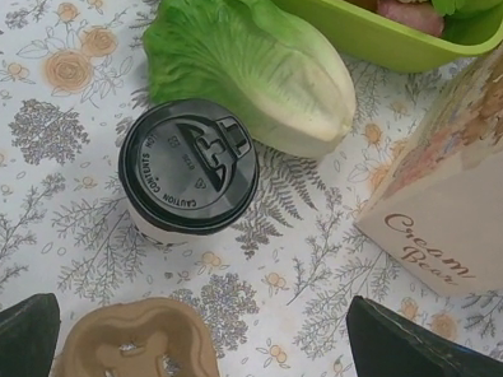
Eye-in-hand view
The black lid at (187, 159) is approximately 8.5 cm in width.
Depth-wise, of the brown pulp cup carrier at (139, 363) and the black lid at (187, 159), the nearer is the black lid.
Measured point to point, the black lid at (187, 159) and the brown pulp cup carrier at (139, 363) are 17.0 cm apart.
